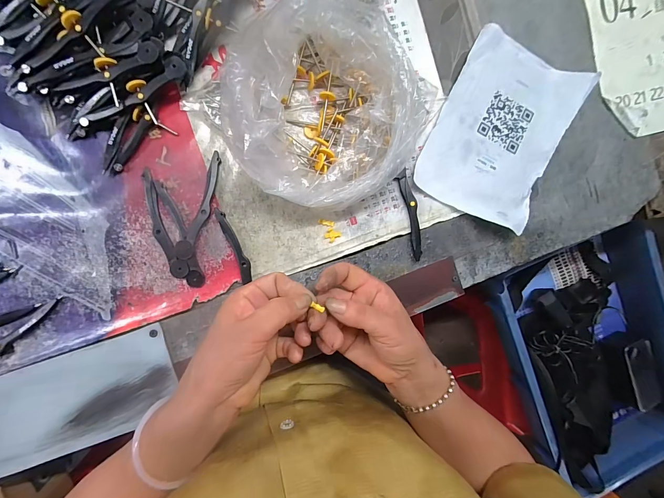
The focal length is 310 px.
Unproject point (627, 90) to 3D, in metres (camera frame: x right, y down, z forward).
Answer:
(0.371, -0.199, 0.389)

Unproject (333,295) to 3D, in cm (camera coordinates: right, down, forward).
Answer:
(0.2, 4.3, 29.1)

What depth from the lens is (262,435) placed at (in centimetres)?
25.8

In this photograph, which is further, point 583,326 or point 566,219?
point 583,326

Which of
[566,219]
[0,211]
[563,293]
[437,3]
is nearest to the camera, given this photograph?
[0,211]

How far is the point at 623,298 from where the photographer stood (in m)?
0.582

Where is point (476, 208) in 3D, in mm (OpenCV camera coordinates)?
(169, -48, 362)

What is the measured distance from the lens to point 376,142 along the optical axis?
30.4 centimetres

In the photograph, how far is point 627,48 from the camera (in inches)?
15.24

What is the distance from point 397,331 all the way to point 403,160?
0.163 metres

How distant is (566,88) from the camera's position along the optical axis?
36.4 cm

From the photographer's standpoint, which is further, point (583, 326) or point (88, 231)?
point (583, 326)

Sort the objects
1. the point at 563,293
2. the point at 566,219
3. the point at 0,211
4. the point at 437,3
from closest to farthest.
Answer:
the point at 0,211 → the point at 437,3 → the point at 566,219 → the point at 563,293

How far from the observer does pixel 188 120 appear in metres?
0.317

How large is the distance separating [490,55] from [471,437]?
16.39 inches

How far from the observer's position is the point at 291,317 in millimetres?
242

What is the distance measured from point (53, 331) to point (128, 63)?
0.263 meters

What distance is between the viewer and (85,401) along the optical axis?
30.4cm

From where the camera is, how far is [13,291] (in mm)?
297

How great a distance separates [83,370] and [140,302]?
0.265 ft

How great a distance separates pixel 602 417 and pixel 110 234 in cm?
82.9

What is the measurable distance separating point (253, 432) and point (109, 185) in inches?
10.63

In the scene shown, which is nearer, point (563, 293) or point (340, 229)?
point (340, 229)
